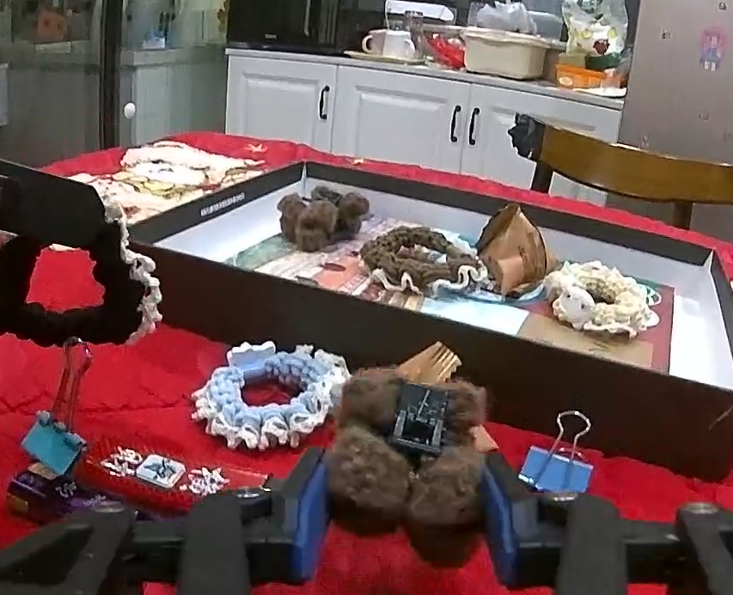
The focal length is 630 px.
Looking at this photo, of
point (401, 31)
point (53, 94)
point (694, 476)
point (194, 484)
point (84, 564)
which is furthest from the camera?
point (401, 31)

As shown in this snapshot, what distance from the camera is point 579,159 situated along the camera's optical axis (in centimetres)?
114.6

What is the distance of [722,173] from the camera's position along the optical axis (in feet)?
3.228

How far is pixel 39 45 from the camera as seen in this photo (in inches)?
62.48

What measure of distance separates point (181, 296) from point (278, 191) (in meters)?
0.185

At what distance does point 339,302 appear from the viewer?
0.906 ft

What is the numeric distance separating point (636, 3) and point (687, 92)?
30.10 inches

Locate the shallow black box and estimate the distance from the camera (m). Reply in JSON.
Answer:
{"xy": [496, 370], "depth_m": 0.256}

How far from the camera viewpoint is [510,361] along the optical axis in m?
0.252

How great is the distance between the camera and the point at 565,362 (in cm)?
24.2

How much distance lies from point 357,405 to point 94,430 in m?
0.139

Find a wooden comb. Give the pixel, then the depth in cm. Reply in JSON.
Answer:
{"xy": [436, 357], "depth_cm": 22.2}

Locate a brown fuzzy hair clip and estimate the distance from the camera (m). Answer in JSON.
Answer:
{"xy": [402, 467], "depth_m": 0.136}

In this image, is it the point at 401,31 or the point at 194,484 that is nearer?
the point at 194,484

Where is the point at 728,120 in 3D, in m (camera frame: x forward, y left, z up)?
(1.211, -0.790, 0.396)

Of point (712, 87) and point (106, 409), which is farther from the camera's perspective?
point (712, 87)

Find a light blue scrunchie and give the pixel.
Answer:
(272,396)

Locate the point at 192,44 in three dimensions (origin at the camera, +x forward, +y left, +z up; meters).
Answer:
(2.098, 0.627, 0.900)

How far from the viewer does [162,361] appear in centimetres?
29.3

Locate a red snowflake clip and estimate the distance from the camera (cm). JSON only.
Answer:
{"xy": [152, 473], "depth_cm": 20.4}

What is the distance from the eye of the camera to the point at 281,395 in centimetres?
27.3

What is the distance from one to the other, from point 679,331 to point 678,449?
0.435 feet
